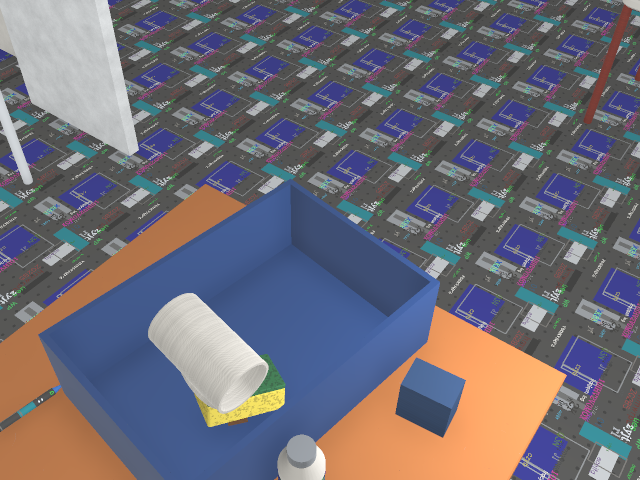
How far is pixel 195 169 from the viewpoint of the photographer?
220.3 cm

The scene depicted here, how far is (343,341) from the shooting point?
91.0 centimetres

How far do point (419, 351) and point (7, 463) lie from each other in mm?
508

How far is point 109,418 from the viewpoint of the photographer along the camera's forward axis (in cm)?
70.3

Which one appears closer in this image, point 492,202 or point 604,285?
point 604,285

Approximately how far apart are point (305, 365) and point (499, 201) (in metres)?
1.39

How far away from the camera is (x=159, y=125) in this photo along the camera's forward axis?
7.744ft

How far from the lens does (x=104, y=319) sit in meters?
0.82

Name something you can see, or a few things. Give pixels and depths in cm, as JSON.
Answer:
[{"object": "block", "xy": [429, 397], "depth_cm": 78.3}]

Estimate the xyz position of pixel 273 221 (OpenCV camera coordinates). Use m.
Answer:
(-0.064, -0.026, 0.967)

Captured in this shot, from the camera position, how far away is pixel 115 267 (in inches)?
39.25

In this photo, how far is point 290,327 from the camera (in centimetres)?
92.4

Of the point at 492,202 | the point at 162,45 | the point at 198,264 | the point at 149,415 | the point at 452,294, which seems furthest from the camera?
the point at 162,45

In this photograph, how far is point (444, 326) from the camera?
3.065 ft

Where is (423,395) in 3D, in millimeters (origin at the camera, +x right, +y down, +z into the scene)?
(116, 175, 784)

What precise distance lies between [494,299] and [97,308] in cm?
127.8

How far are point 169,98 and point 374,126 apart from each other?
0.73 meters

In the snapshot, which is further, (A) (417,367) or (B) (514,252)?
(B) (514,252)
